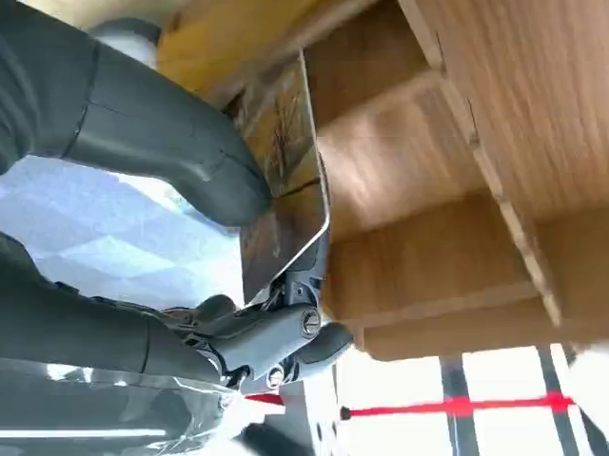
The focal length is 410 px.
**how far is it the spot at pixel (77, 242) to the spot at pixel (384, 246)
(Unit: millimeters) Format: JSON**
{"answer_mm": 2338}

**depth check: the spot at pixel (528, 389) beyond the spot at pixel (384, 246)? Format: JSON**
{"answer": true}

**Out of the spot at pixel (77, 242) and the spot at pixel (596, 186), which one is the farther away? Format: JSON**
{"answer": "spot at pixel (77, 242)"}

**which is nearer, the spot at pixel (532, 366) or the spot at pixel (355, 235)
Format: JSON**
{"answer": "spot at pixel (355, 235)"}

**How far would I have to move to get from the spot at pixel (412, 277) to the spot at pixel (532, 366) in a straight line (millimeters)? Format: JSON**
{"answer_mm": 3360}

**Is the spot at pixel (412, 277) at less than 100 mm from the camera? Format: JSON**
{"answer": false}

